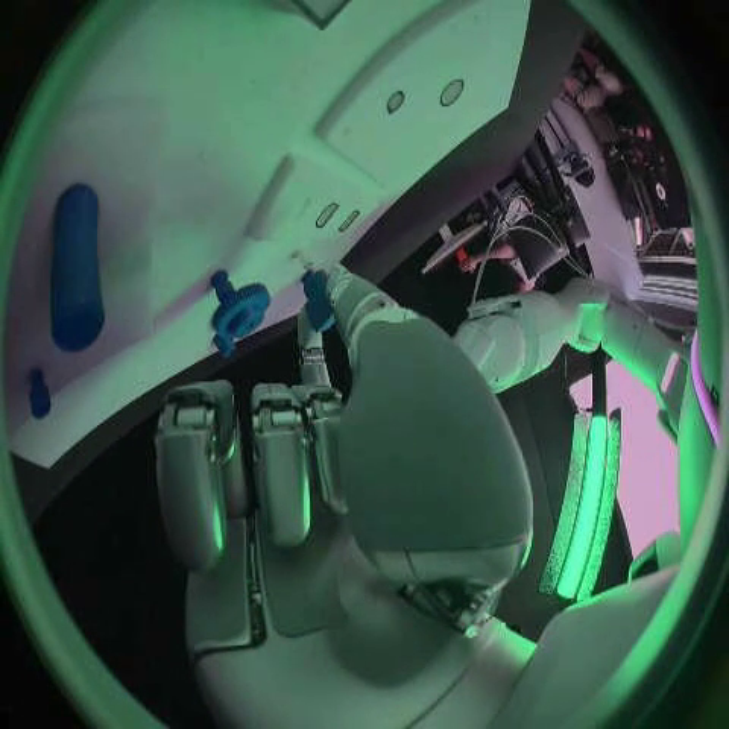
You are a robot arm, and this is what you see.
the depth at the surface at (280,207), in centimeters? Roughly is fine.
11

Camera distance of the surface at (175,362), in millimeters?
161

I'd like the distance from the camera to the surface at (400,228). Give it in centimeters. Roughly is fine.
32

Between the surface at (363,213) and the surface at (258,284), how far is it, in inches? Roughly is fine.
5

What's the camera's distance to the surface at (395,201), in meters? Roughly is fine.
0.21

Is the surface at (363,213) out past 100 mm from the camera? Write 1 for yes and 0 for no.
1

